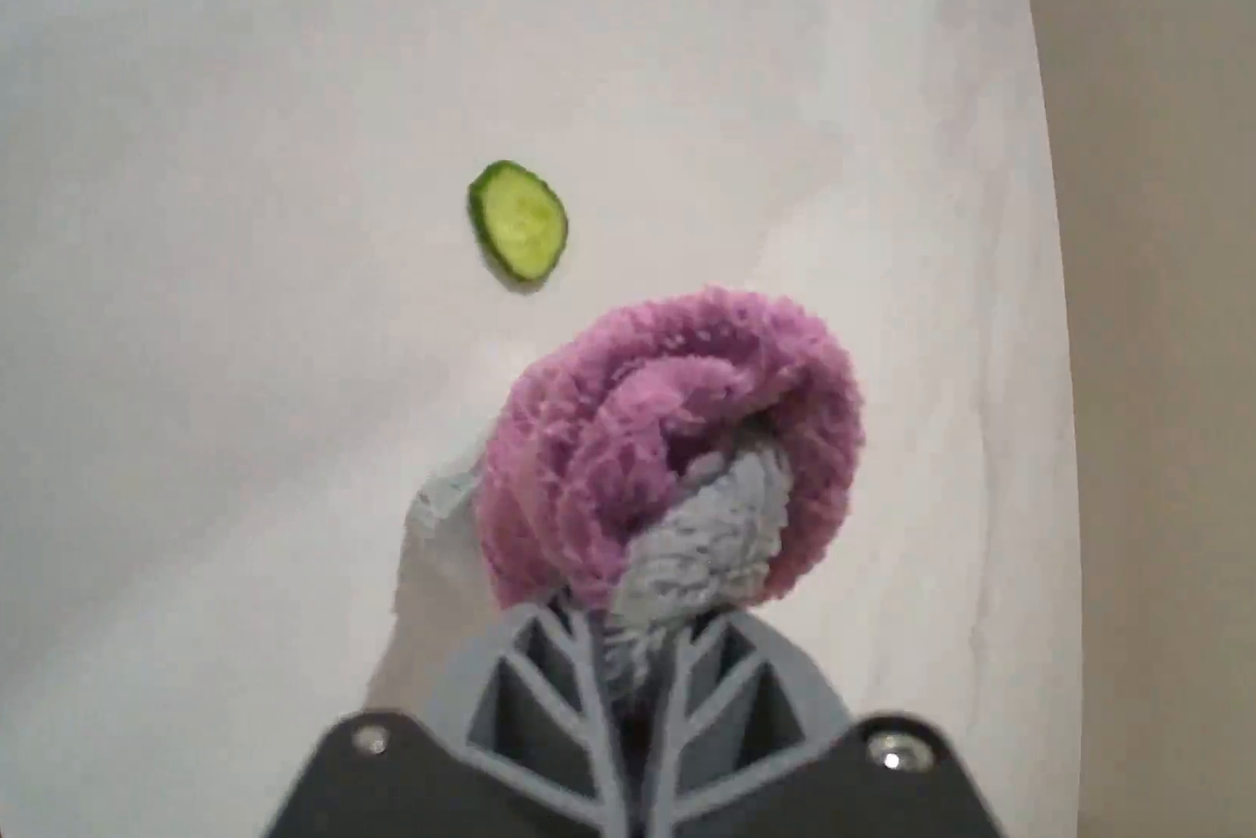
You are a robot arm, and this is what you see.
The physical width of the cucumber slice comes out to three centimetres.
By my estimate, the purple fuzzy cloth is ten centimetres from the camera.
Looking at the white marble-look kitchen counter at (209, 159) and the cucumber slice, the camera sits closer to the white marble-look kitchen counter.
